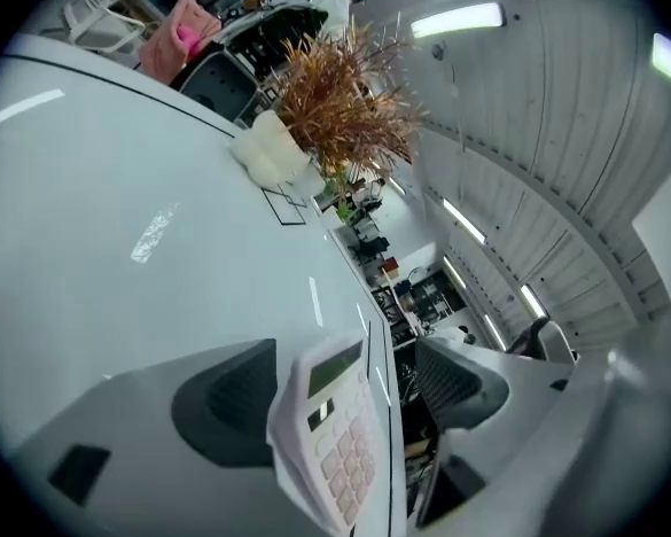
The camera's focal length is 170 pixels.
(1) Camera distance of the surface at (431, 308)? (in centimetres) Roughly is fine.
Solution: 450cm
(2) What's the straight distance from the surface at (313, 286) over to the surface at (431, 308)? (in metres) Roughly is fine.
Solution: 5.21m
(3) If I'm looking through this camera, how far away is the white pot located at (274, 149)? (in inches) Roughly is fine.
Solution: 7in
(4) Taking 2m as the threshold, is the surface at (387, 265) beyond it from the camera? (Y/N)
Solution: Y
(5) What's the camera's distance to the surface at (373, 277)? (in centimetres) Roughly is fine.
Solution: 466cm
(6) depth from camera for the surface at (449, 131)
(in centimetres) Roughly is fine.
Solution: 195cm
